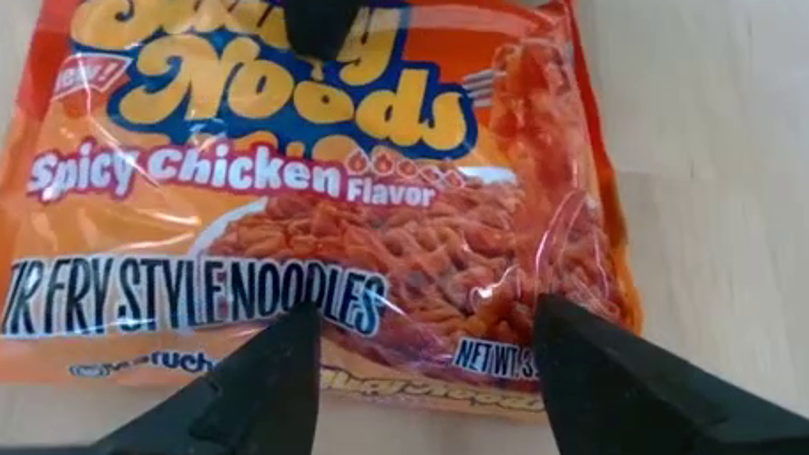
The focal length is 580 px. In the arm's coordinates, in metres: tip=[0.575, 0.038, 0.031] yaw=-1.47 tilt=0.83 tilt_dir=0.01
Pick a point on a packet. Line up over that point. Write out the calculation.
Packet: pixel (294, 200)
Going straight down, the gripper lands at: (418, 337)
Error right in the picture ≈ -0.025 m
Error up in the picture ≈ 0.024 m
Picture right, in the arm's axes = (cos(yaw), sin(yaw)) = (cos(-1.47), sin(-1.47)) = (0.101, -0.995)
Picture up, in the arm's axes = (-sin(yaw), cos(yaw)) = (0.995, 0.101)
Move = error right × picture right + error up × picture up = -0.025 × (0.101, -0.995) + 0.024 × (0.995, 0.101) = (0.021, 0.027) m
Target = tip + move = (0.575, 0.038) + (0.021, 0.027) = (0.596, 0.065) m
Distance to move = √(0.021² + 0.027²) = 0.034 m
Already lined up (within 0.02 m)? 0.034 ≥ 0.02, so no
